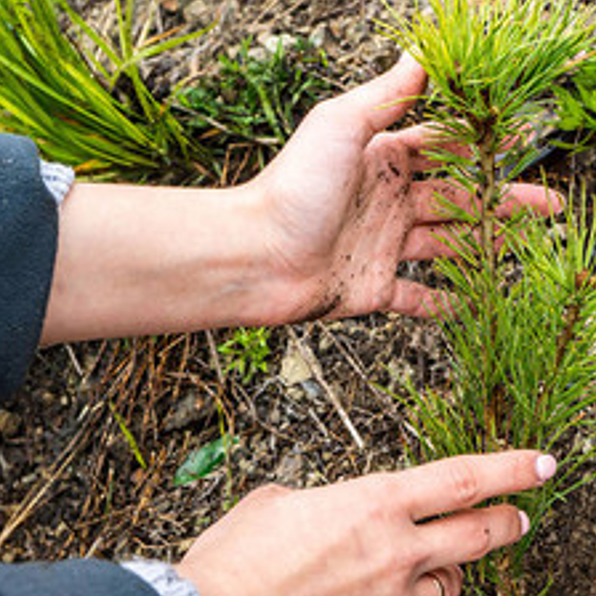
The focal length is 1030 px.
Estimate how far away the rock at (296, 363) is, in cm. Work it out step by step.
Opposite edges: (296, 340), (296, 385)
Actual span ≈ 3.2 cm
Span in the image = 385 - 340 = 45 px
Distance = focal length × actual span / span in the image = 1030 × 3.2 / 45 = 73.2 cm
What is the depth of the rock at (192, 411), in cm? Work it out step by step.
Opposite edges: (164, 420), (212, 399)
Actual span ≈ 3.8 cm
Span in the image = √((212 - 164)² + (420 - 399)²) = 52 px
Distance = focal length × actual span / span in the image = 1030 × 3.8 / 52 = 75.3 cm
